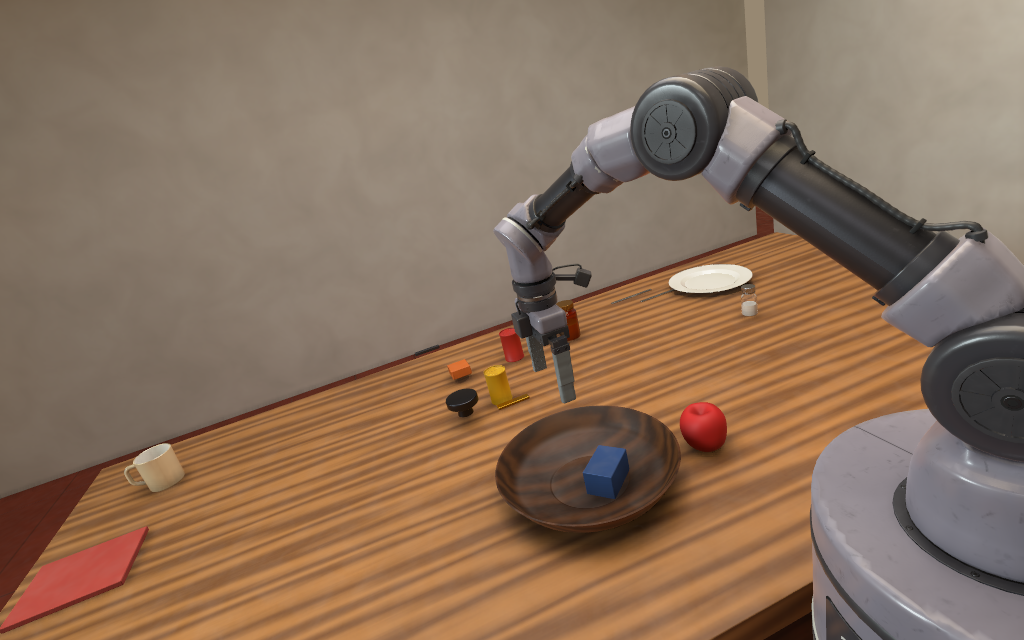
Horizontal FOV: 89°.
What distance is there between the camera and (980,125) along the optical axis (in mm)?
2740

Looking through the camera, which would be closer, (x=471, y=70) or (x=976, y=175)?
(x=976, y=175)

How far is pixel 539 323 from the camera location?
2.597 ft

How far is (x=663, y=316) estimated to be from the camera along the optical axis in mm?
1685

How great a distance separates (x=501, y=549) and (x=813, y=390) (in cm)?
76.6

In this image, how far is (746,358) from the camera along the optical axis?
4.380 feet

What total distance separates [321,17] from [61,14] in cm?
133.5

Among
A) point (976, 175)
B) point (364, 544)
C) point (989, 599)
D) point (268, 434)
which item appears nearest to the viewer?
point (989, 599)

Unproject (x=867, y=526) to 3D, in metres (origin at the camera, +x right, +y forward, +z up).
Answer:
(0.340, 0.496, -0.197)

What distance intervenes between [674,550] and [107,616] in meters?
1.07

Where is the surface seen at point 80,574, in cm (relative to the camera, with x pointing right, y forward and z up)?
(-92.8, 111.5, -54.8)

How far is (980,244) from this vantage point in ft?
1.27

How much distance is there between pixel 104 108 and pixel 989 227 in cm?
500.8

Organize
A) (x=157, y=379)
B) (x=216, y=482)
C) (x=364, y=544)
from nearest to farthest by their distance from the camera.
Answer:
(x=364, y=544) < (x=216, y=482) < (x=157, y=379)

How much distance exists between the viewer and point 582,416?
3.842ft

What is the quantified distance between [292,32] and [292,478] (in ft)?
9.71

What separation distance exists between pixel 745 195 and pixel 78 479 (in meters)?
4.29

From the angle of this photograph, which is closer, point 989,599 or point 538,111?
point 989,599

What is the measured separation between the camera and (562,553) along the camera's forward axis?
2.921 feet

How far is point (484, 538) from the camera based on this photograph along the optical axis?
96.3 centimetres

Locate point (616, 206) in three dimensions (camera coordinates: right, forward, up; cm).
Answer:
(85.2, 423.0, 92.6)

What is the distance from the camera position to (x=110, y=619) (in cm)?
98.8

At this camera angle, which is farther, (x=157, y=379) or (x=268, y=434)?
(x=157, y=379)
